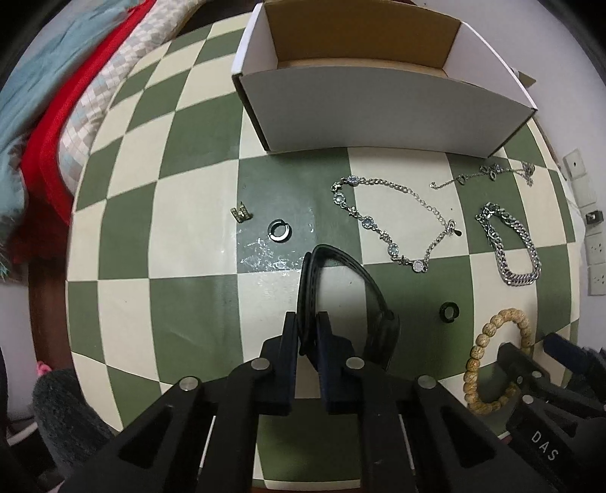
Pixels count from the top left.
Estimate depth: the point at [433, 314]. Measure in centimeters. around 12.6 cm
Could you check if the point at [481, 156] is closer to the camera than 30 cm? yes
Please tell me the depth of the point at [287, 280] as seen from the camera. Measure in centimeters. around 13.7 cm
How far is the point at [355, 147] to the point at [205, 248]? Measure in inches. around 4.8 in
